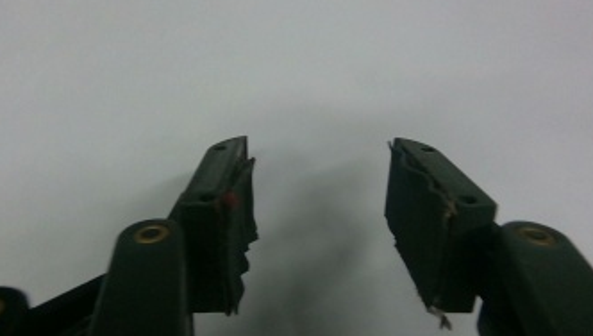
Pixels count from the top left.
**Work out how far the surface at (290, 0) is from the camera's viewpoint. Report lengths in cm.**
In camera coordinates, the surface at (290, 0) has a depth of 17.5cm.

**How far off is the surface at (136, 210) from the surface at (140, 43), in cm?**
The estimated distance from the surface at (136, 210) to the surface at (140, 43) is 7.7cm.

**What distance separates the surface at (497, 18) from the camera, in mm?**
The range from the camera to the surface at (497, 18) is 166mm.

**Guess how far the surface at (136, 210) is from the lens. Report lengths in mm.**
The surface at (136, 210) appears at a camera distance of 129mm.

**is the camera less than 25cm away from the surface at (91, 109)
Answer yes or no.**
yes

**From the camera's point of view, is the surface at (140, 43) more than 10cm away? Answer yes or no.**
yes

